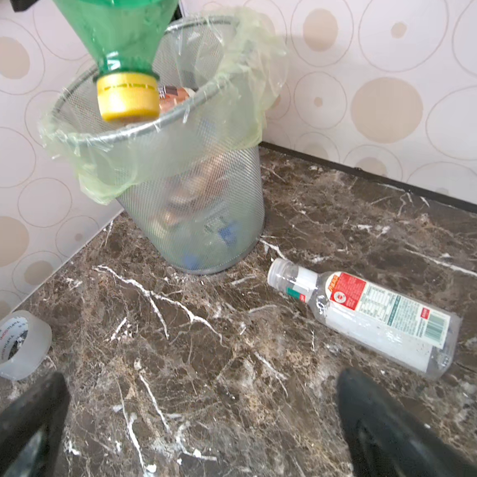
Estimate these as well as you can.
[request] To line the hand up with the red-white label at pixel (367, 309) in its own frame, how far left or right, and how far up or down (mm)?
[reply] 186 mm right and 132 mm down
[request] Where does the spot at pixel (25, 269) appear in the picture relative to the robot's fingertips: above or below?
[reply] above
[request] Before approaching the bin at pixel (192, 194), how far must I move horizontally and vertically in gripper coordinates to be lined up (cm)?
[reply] 1.3 cm left and 3.8 cm down
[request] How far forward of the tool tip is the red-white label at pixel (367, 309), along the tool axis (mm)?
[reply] 181 mm
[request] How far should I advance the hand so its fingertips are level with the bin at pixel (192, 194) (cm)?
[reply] 27.1 cm
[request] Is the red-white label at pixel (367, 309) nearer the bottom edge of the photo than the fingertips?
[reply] no
